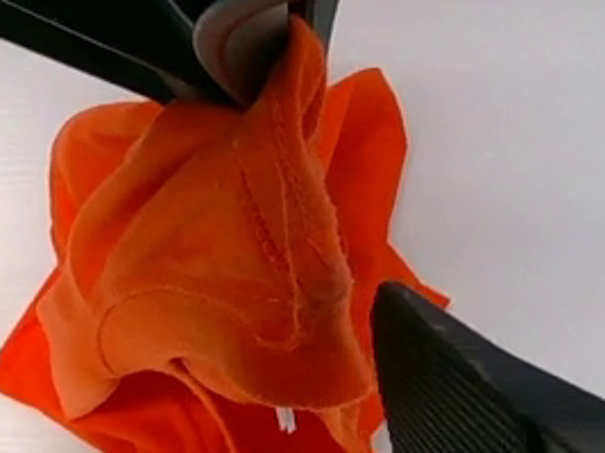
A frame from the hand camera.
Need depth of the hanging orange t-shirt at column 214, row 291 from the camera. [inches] approx. 6 inches
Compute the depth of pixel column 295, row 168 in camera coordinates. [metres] approx. 0.14 metres
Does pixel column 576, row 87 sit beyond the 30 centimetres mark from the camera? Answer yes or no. yes
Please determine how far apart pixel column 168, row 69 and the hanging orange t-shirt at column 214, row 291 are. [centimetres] approx. 4 centimetres
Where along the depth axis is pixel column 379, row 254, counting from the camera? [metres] approx. 0.50 metres
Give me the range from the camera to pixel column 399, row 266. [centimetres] approx. 51 centimetres
